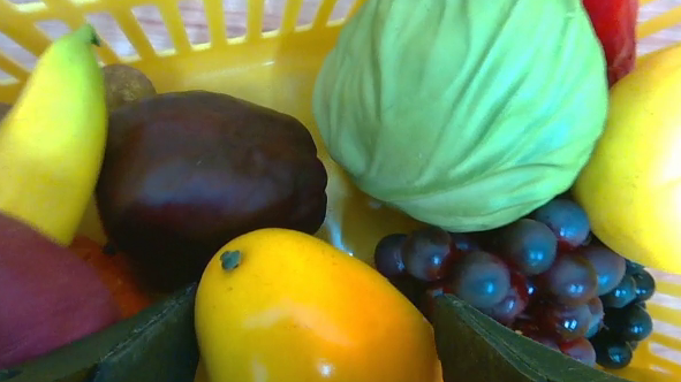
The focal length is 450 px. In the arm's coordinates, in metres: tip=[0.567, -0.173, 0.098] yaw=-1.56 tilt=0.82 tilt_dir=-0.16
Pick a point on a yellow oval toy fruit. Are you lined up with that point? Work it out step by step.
Yellow oval toy fruit: pixel (320, 358)
Going straight down, the gripper lands at: (317, 300)
Offset right in the picture ≈ -0.005 m
Offset up in the picture ≈ -0.007 m
Picture right, in the arm's axes = (cos(yaw), sin(yaw)) = (cos(-1.56), sin(-1.56)) = (0.011, -1.000)
Picture up, in the arm's axes = (-sin(yaw), cos(yaw)) = (1.000, 0.011)
Move = offset right × picture right + offset up × picture up = -0.005 × (0.011, -1.000) + (-0.007) × (1.000, 0.011) = (-0.007, 0.005) m
Goal = tip + move = (0.567, -0.173) + (-0.007, 0.005) = (0.560, -0.168) m
Length of the move = √((-0.007)² + 0.005²) = 0.009 m
Lined up (within 0.02 m)? 0.009 < 0.02, so yes
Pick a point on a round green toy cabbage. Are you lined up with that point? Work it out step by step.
Round green toy cabbage: pixel (459, 102)
Going straight down, the gripper lands at: (317, 300)
Offset right in the picture ≈ 0.037 m
Offset up in the picture ≈ 0.062 m
Picture right, in the arm's axes = (cos(yaw), sin(yaw)) = (cos(-1.56), sin(-1.56)) = (0.011, -1.000)
Picture up, in the arm's axes = (-sin(yaw), cos(yaw)) = (1.000, 0.011)
Move = offset right × picture right + offset up × picture up = 0.037 × (0.011, -1.000) + 0.062 × (1.000, 0.011) = (0.062, -0.036) m
Goal = tip + move = (0.567, -0.173) + (0.062, -0.036) = (0.629, -0.209) m
Length of the move = √(0.062² + (-0.036)²) = 0.072 m
Lined up (within 0.02 m)? 0.072 ≥ 0.02, so no
